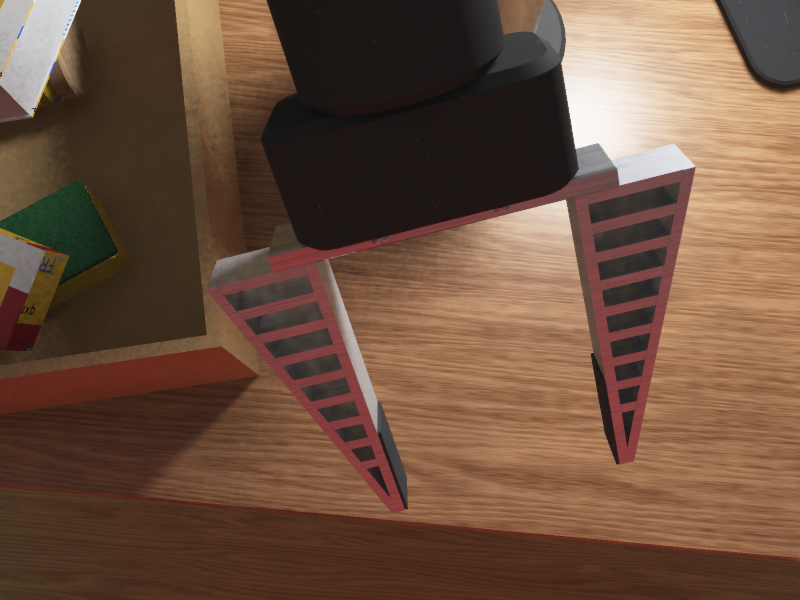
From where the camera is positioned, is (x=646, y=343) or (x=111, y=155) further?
(x=111, y=155)

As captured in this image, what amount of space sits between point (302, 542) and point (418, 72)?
1.33 metres

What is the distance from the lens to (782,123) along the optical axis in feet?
2.01

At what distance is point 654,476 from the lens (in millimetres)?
552

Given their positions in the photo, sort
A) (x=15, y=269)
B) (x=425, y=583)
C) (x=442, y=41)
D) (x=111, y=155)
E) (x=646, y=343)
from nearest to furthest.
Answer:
(x=442, y=41) → (x=646, y=343) → (x=15, y=269) → (x=111, y=155) → (x=425, y=583)

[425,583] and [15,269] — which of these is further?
[425,583]

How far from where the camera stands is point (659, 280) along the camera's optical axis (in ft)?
0.78

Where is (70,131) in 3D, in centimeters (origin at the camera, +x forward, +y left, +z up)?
(61.2, 25.0, 12.8)

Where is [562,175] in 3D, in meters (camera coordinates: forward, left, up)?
(0.210, -0.042, 0.032)

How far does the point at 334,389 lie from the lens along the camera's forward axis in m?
0.26

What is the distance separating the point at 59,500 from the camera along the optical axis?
1.44m

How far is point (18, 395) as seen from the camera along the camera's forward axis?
507 millimetres

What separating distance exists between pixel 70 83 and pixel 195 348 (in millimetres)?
246

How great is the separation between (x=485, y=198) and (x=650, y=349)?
0.260ft

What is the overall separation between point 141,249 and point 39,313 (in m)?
0.09

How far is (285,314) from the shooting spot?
0.25 meters

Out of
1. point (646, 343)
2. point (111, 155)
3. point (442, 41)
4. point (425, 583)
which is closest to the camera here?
point (442, 41)

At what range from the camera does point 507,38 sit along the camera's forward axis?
0.22 metres

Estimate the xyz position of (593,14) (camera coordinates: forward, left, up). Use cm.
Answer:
(63.4, -15.2, 22.4)

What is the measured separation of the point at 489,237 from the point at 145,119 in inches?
10.85

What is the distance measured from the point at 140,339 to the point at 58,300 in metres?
0.06

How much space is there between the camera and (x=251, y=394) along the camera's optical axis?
568 millimetres

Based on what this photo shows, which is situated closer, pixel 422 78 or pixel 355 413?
pixel 422 78
